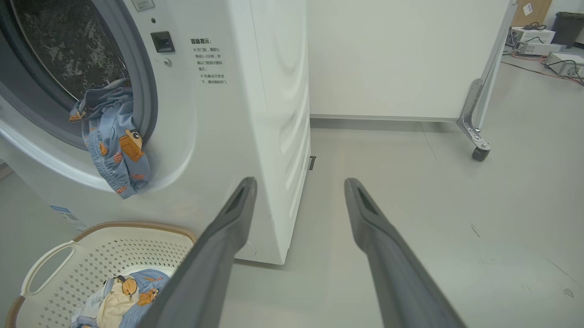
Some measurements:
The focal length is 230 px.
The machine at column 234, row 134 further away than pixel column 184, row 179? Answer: No.
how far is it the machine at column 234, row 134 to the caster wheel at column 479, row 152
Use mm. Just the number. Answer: 822
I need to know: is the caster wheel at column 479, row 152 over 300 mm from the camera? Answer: Yes.
